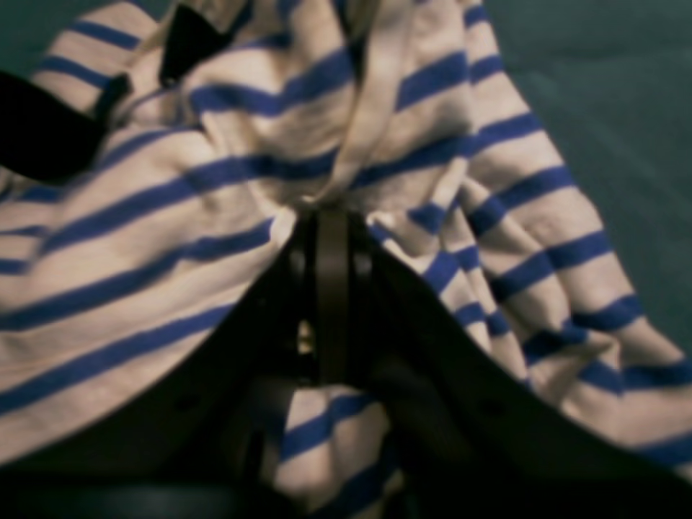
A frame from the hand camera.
(1) Identify whichever of the surface at 605,36 and the surface at 361,269 lies farther from the camera.
Solution: The surface at 605,36
(2) The surface at 565,68 further away than the surface at 142,470? Return a boolean.
Solution: True
(3) what is distance of the surface at 326,151 to the camera
Solution: Approx. 114 mm
(4) Could you estimate how far the surface at 210,402 is from the camera?
Solution: Approx. 58 mm
